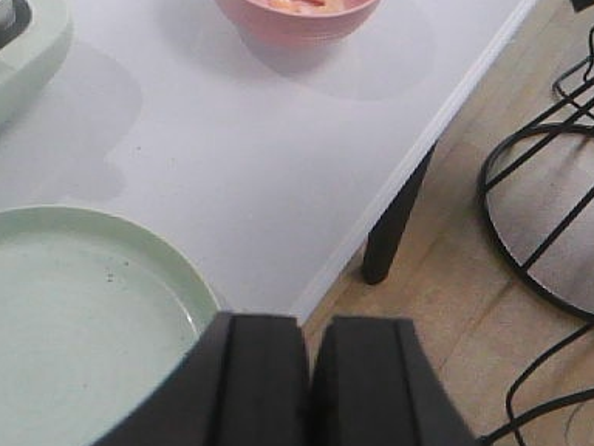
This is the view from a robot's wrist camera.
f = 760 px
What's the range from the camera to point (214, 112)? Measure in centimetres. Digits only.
50.0
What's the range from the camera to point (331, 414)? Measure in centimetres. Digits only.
8.9
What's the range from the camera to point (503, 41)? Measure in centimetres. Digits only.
58.1
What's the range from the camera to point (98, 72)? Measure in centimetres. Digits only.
50.4
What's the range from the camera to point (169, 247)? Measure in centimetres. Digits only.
41.2
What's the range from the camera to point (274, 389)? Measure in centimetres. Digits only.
9.4
